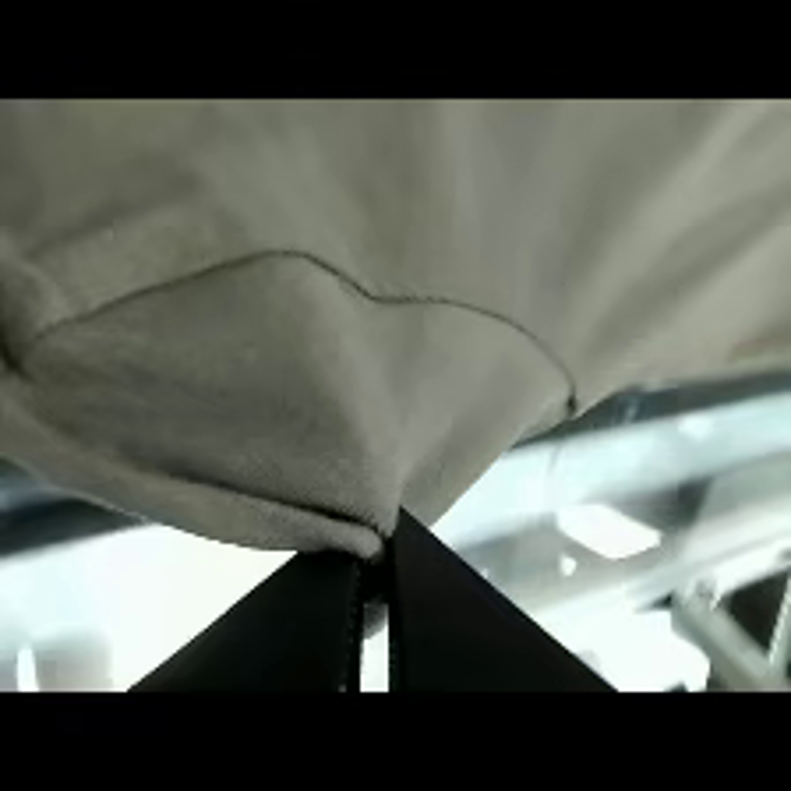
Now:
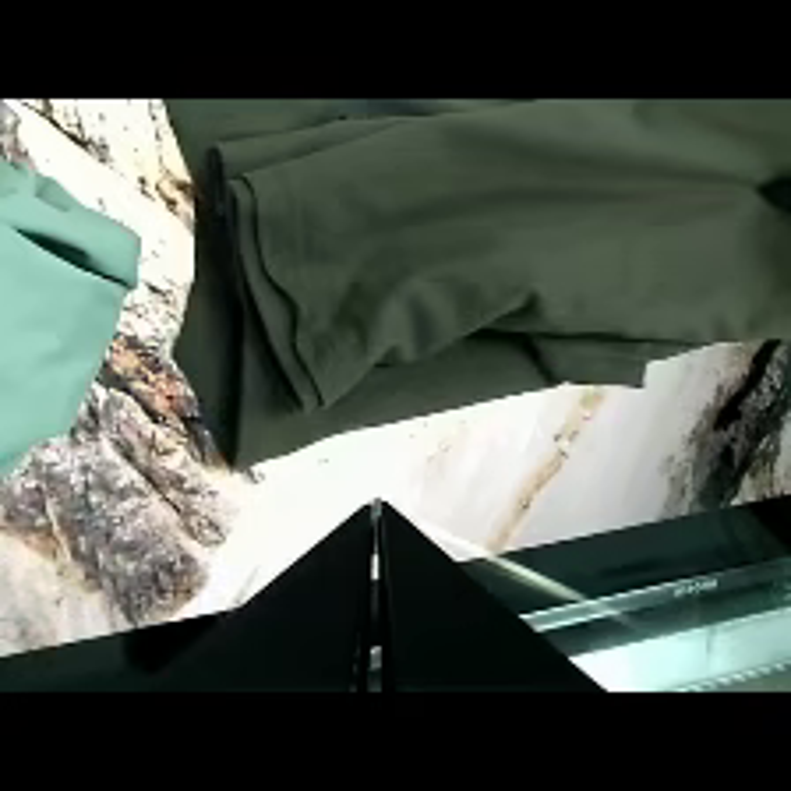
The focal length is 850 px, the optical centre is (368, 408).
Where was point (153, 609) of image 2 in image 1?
out of view
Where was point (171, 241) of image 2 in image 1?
out of view
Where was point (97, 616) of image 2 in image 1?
out of view
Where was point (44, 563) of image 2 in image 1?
out of view
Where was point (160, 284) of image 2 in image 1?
out of view
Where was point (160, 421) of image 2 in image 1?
out of view
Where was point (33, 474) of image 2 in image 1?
out of view
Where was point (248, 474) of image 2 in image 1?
out of view
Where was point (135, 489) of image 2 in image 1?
out of view
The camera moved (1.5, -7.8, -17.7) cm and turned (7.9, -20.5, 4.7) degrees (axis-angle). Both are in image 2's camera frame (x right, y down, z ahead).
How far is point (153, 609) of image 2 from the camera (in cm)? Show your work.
Same point in image 1: out of view, so can't triangulate
Estimated depth ≈ 39.5 cm
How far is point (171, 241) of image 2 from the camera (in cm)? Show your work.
Same point in image 1: out of view, so can't triangulate
Estimated depth ≈ 35.7 cm
